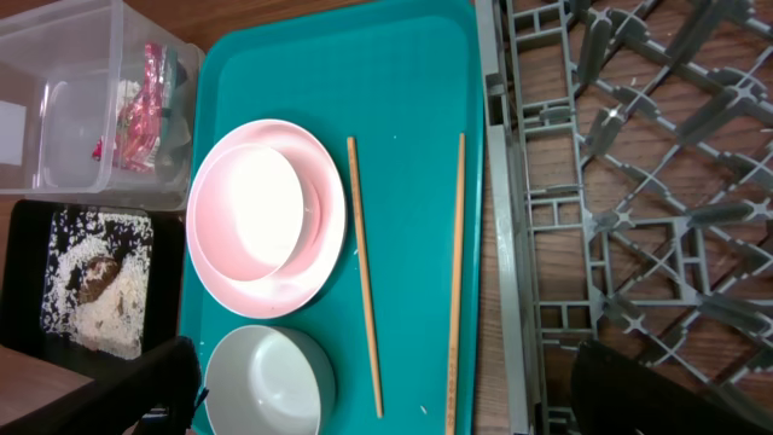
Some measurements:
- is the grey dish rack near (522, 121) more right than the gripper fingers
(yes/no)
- yes
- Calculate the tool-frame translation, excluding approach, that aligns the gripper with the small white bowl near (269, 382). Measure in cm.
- You'd move 10.9 cm left and 22.7 cm down.
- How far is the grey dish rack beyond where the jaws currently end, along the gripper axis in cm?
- Roughly 21.9 cm ahead of the tips.
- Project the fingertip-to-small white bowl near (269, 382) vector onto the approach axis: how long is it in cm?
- Around 19.9 cm forward.
